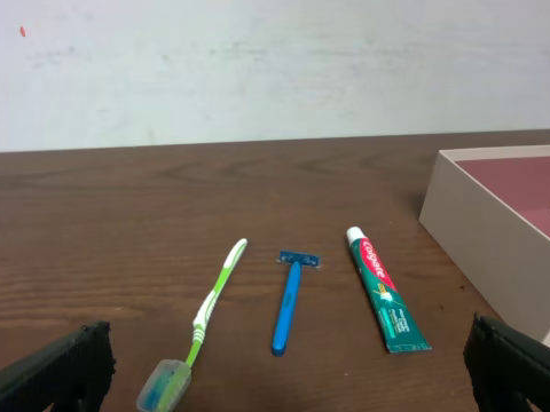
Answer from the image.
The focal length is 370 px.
Operator: If the two were slid sideways, each keeping its distance from the camera, until they overlapped in the picture, which of the green toothbrush at [163, 389] or the blue razor at [298, 259] would be partly hidden?
Robot: the blue razor
Operator: Dragging both straight at the camera, does the blue razor at [298, 259] reach it after the green toothbrush at [163, 389]?
Robot: yes
Operator: If the blue razor at [298, 259] tows the green toothbrush at [163, 389] behind it, which way is the pair heading in the image, right or left?
Robot: right
Operator: If the robot clears objects from left to right in the image, which does it pick first, the green toothbrush at [163, 389] or the blue razor at [298, 259]?
Robot: the green toothbrush
